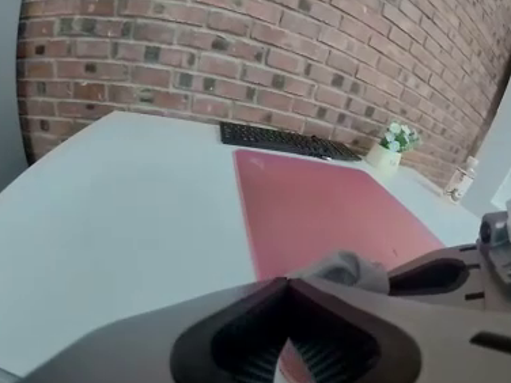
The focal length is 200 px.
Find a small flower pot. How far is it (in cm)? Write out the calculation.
Location: (381, 159)
Edge pixels: (367, 153), (397, 168)
Size in pixels = √((397 - 367)² + (168 - 153)²) = 34 px
Actual size ≈ 12.1 cm
Distance from the camera = focal length · actual size / size in pixels = 200 · 12.1 / 34 = 71.2 cm
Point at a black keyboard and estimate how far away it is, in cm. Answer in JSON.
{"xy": [237, 135], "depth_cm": 49.2}
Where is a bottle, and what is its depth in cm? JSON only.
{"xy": [462, 178], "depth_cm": 57.4}
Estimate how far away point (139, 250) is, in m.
0.17
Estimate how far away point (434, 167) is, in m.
1.05
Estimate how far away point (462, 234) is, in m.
0.44
